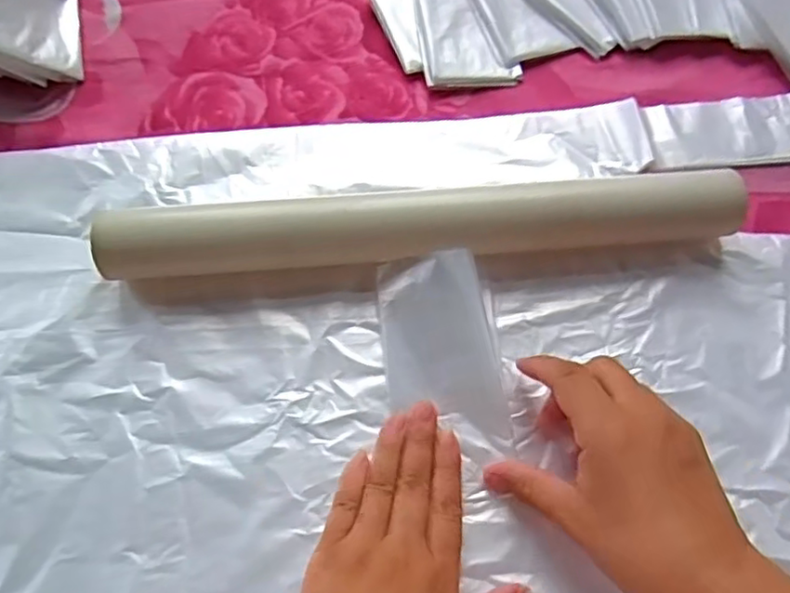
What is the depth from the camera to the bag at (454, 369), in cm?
33.5
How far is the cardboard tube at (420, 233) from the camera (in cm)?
35.3
